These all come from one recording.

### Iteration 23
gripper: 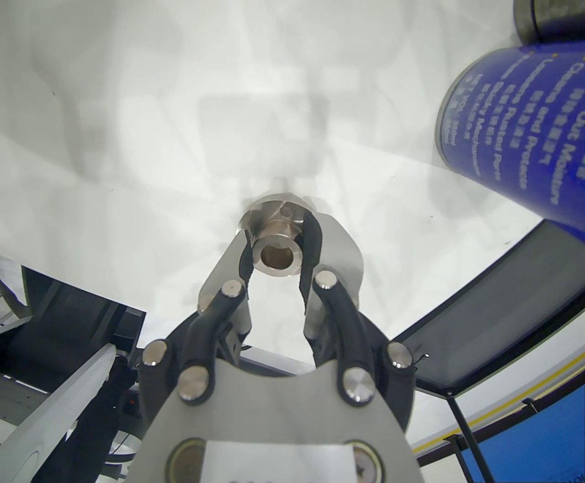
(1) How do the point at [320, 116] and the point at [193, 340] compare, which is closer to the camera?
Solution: The point at [193, 340].
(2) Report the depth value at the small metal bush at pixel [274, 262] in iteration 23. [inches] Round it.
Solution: 5 inches.

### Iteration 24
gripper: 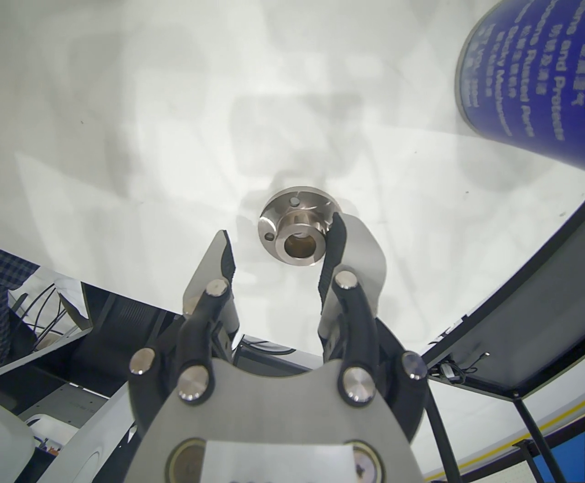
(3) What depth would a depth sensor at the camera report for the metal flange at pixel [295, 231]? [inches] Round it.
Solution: 5 inches.
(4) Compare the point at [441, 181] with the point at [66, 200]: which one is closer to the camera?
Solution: The point at [441, 181].
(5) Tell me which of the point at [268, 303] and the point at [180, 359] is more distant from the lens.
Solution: The point at [268, 303].
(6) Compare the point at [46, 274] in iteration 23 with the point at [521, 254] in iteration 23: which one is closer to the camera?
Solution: The point at [46, 274] in iteration 23.
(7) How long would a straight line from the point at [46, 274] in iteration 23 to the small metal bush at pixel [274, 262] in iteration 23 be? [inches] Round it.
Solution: 8 inches.

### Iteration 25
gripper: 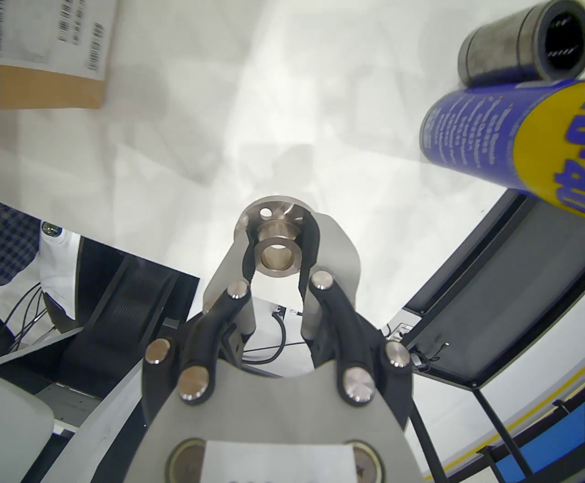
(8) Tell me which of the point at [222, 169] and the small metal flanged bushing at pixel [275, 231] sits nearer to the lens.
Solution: The small metal flanged bushing at pixel [275, 231].
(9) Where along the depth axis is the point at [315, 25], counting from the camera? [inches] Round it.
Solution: 6 inches.
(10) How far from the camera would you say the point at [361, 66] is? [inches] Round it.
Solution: 7 inches.
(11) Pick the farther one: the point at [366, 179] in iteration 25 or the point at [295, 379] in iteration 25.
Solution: The point at [366, 179] in iteration 25.
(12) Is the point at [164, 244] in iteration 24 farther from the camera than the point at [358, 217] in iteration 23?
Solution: Yep.
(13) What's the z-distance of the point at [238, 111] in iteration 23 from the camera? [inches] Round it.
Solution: 4 inches.
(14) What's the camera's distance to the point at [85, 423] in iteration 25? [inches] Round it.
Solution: 11 inches.
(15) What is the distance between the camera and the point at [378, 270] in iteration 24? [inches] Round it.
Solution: 4 inches.
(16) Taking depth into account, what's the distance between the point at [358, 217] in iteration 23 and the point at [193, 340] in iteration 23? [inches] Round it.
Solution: 5 inches.
